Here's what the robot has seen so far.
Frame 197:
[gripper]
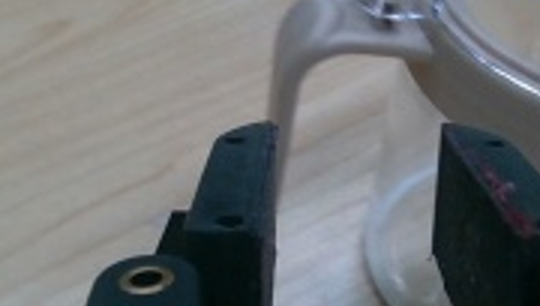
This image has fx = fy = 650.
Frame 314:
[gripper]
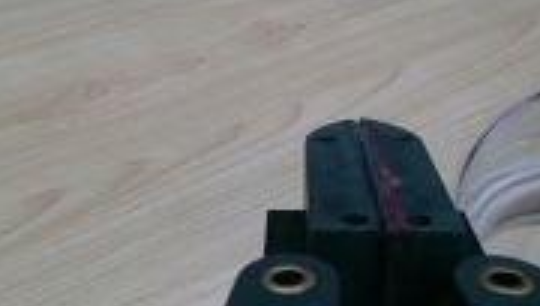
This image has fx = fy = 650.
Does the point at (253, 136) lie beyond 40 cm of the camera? No.
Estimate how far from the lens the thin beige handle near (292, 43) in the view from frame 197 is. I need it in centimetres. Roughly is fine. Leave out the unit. 13
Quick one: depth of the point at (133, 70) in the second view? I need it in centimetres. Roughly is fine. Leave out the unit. 33
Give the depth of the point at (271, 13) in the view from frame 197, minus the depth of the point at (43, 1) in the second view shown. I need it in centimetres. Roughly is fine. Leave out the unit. -10
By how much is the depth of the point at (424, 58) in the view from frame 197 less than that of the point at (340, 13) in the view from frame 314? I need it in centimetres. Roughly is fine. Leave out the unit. 26
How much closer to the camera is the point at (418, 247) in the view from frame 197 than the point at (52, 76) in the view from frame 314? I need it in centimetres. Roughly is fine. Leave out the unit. 13
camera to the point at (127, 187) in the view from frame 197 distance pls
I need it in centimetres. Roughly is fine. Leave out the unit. 21
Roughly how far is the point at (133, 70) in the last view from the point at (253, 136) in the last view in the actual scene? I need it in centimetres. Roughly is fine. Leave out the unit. 8
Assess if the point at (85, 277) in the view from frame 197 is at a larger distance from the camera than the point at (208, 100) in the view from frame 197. No.
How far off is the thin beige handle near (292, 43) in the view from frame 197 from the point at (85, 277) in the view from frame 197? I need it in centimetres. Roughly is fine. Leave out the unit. 10
